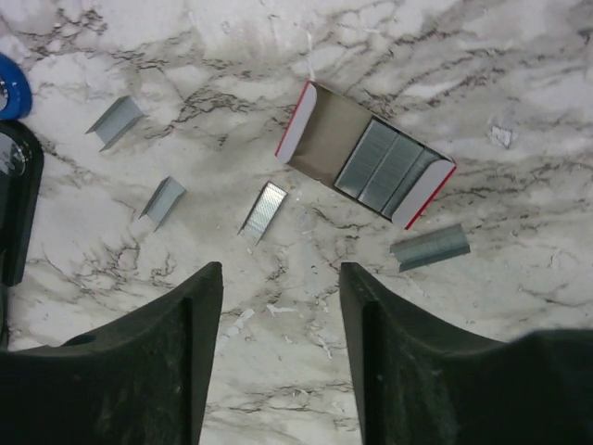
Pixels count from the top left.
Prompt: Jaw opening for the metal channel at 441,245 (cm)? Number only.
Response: 1.6

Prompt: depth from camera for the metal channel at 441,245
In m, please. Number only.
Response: 0.182

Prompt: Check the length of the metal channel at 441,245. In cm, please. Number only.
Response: 3.5

